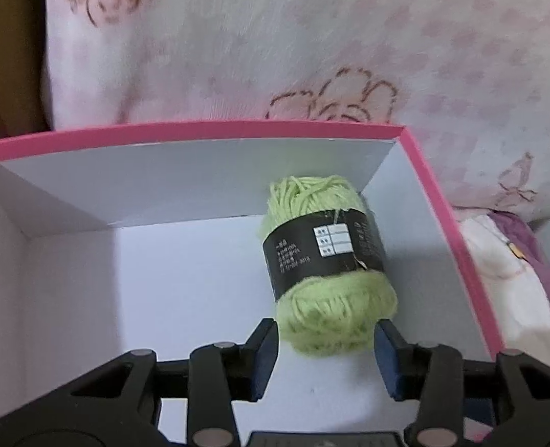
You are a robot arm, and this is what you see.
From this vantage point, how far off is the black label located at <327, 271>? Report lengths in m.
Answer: approx. 0.219 m
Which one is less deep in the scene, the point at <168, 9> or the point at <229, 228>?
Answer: the point at <168, 9>
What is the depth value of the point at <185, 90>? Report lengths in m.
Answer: approx. 0.205 m
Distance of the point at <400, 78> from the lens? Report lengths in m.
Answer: approx. 0.232 m
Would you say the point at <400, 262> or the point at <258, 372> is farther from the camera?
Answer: the point at <400, 262>
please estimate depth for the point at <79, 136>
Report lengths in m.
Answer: approx. 0.188 m
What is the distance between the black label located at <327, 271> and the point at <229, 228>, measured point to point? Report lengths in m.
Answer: approx. 0.103 m
